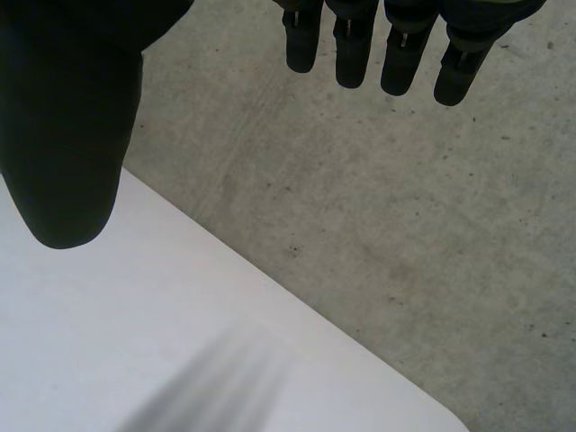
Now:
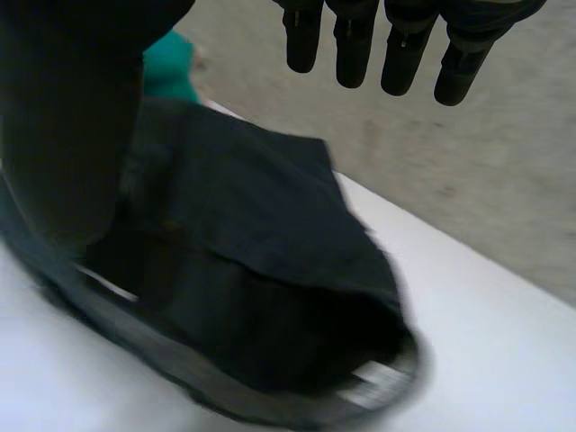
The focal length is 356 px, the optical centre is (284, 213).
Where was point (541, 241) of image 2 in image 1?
[367, 303]
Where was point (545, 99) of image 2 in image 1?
[372, 179]
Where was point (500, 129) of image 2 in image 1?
[338, 199]
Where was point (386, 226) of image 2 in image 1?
[226, 280]
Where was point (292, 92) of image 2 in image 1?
[158, 137]
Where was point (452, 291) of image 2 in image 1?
[272, 349]
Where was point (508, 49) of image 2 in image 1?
[346, 132]
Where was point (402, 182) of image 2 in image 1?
[254, 238]
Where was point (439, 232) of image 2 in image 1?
[283, 290]
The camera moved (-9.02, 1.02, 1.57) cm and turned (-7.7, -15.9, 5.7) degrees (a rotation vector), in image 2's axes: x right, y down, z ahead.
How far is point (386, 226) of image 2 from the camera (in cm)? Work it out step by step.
In image 1: (226, 280)
Lens distortion: small
With the camera's turn undone = (226, 280) rotated by (7.7, 15.9, -5.7) degrees = (330, 231)
Parallax in x = 330 - 386 = -56 px
Pixels from centre = 330 - 284 = 46 px
Depth = (focal length * move right - pixels from centre * move ahead) / parallax = (356 * (-9.02) - 46 * 1.57) / (-56) = (-3211.12 - 72.22) / (-56) = -3283.34 / (-56) = 58.6 cm
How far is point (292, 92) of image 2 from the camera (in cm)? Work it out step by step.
In image 1: (158, 137)
Lens distortion: small
With the camera's turn undone = (158, 137) rotated by (7.7, 15.9, -5.7) degrees = (250, 99)
Parallax in x = 250 - 292 = -42 px
Pixels from centre = 250 - 284 = -34 px
Depth = (focal length * move right - pixels from centre * move ahead) / parallax = (356 * (-9.02) - (-34) * 1.57) / (-42) = (-3211.12 - (-53.38)) / (-42) = -3157.74 / (-42) = 75.2 cm
